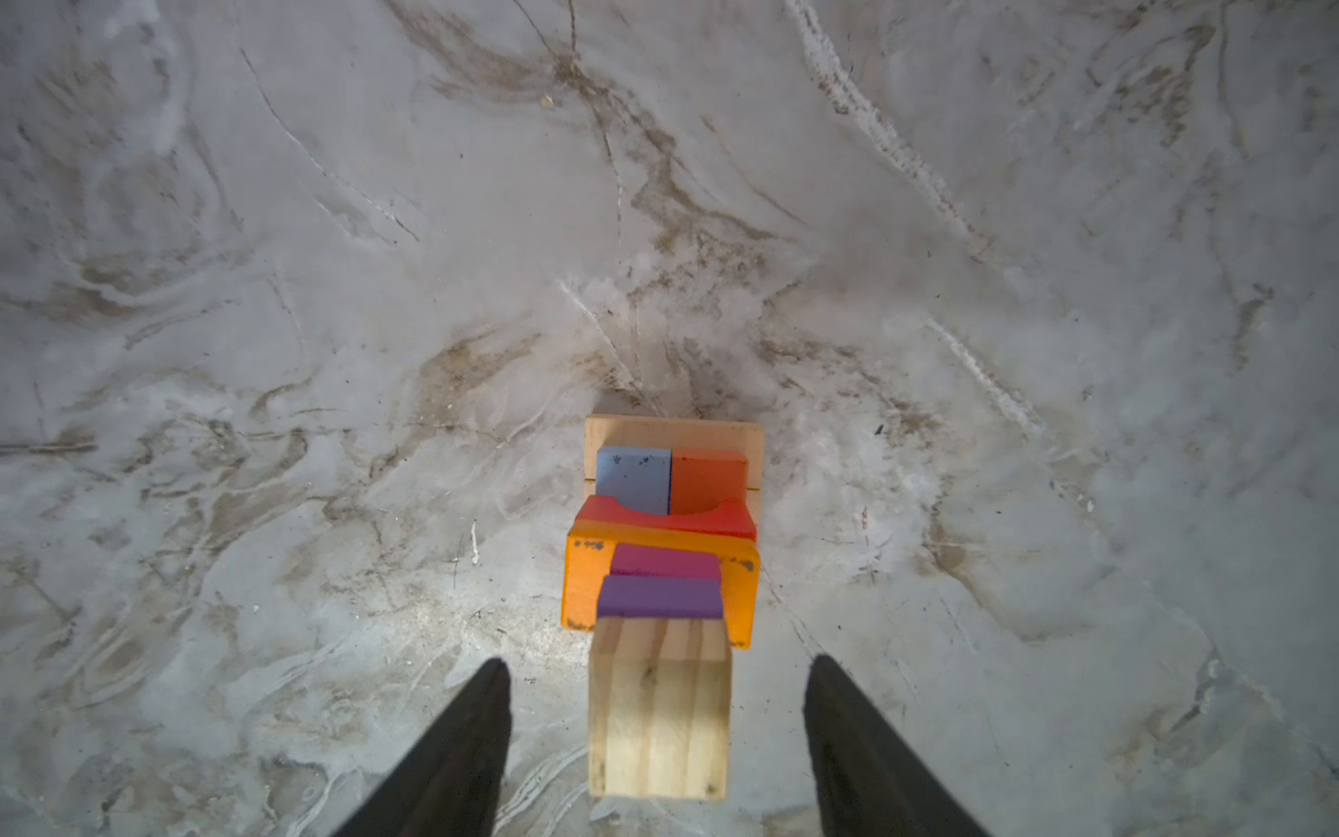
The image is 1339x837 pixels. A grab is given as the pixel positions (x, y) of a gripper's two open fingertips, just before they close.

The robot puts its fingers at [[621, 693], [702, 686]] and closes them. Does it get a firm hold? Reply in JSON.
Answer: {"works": false, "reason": "too_narrow"}

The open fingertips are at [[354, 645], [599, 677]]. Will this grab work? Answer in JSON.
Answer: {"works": false, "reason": "finger_hits_object"}

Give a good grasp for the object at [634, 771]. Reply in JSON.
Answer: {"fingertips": [[536, 592], [789, 621]]}

